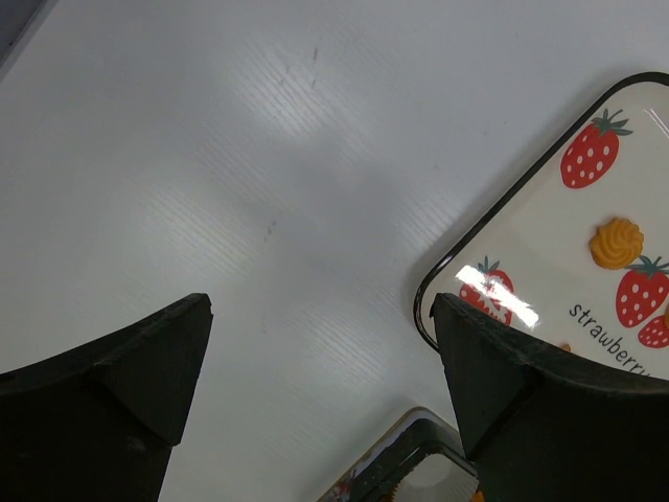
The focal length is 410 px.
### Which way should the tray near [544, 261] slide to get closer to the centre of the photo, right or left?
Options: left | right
left

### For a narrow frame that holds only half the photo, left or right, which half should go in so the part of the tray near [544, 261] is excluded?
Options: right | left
left

